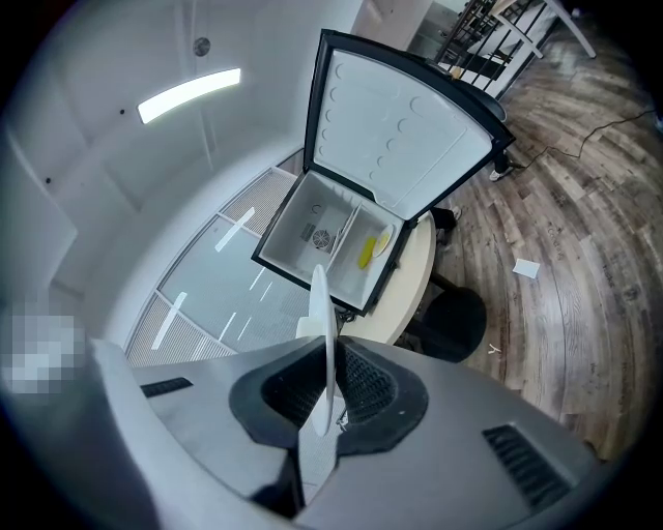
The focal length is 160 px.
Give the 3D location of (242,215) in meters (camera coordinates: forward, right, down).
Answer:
(1.714, -1.097, -0.567)

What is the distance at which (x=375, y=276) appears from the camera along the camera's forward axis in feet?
1.866

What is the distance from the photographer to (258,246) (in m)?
0.523

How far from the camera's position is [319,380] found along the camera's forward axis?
0.093 m

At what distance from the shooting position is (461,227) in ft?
3.807

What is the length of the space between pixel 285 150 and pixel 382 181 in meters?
2.785

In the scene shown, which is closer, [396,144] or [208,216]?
[396,144]

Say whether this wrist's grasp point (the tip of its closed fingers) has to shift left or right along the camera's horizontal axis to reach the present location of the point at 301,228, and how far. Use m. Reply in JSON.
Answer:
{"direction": "left", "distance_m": 0.143}

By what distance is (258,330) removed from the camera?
50.47 inches

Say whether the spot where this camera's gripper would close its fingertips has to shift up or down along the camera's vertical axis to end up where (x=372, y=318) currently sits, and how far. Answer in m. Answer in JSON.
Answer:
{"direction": "down", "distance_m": 0.150}

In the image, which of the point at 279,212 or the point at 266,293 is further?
the point at 266,293

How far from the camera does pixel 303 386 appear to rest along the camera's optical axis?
0.076 m

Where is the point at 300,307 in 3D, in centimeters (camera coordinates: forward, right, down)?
(144.7, -30.7, 43.9)

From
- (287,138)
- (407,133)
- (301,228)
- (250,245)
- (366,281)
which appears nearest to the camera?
(407,133)

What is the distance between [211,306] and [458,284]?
2.137 metres

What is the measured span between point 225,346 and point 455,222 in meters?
2.443

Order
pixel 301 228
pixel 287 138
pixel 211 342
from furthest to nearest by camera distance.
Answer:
pixel 287 138 > pixel 211 342 > pixel 301 228

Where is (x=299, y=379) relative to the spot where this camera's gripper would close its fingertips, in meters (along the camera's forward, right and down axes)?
(-0.033, -0.011, 0.012)

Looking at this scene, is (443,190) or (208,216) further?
(208,216)

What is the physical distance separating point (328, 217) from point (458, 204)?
4.736 ft

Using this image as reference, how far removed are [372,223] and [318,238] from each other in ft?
0.870

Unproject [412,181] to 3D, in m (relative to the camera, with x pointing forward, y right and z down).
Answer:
(0.390, 0.228, -0.231)

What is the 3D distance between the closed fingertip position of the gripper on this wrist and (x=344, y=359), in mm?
23

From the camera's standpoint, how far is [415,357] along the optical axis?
0.075 metres

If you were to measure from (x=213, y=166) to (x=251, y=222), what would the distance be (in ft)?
4.576

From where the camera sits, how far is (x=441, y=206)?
151.6 cm

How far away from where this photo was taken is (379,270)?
56.6cm
